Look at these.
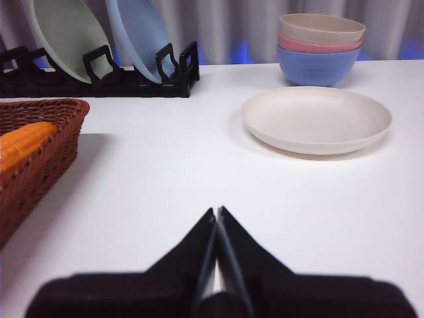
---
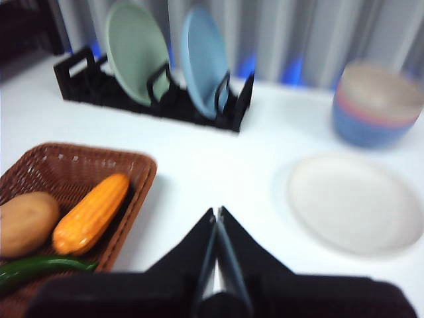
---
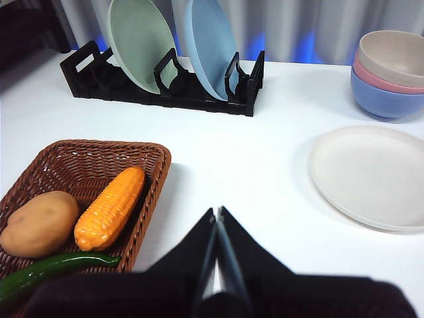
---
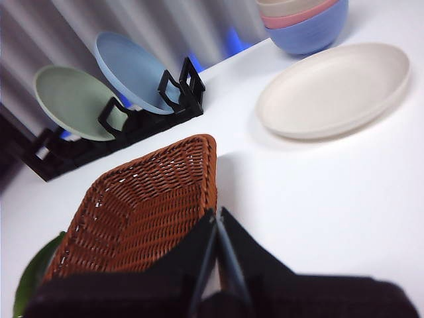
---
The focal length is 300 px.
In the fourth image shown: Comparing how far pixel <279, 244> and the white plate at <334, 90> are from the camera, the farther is the white plate at <334, 90>.
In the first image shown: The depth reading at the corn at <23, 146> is 314mm.
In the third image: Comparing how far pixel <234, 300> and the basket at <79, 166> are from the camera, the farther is the basket at <79, 166>.
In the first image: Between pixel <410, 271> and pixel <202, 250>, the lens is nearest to pixel <202, 250>.
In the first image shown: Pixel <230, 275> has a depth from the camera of 92mm.
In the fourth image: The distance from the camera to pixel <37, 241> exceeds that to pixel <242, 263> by 429mm.
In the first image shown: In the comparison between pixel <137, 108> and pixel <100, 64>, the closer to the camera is pixel <137, 108>.
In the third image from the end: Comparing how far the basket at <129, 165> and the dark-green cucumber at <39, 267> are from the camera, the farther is the basket.
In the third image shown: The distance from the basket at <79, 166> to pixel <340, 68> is 598mm.
